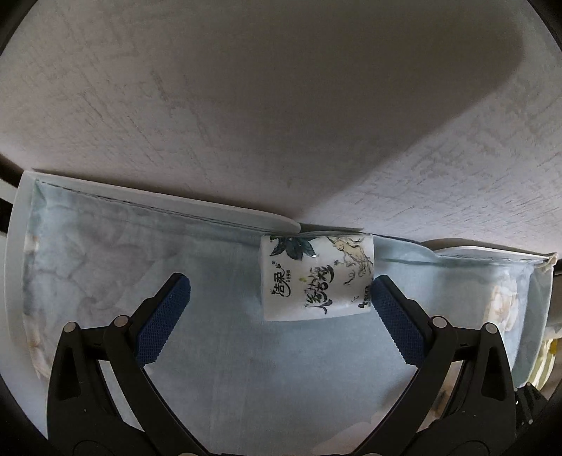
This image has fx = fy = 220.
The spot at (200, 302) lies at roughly 10.2 centimetres from the camera.
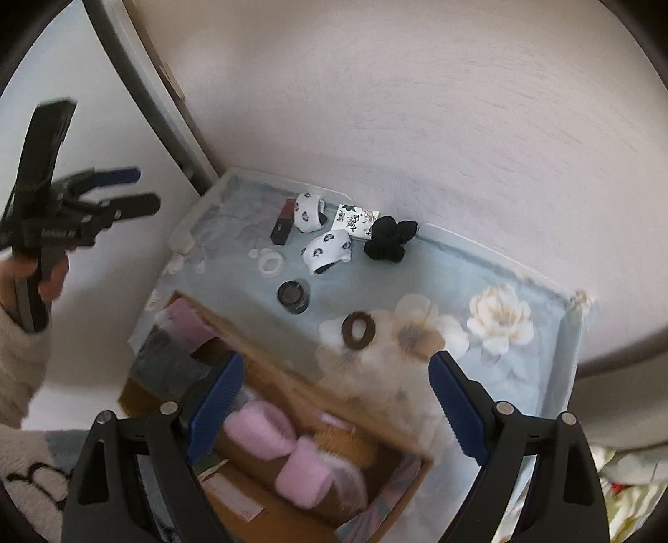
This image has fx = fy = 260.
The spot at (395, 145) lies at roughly 24.5 centimetres from the camera.
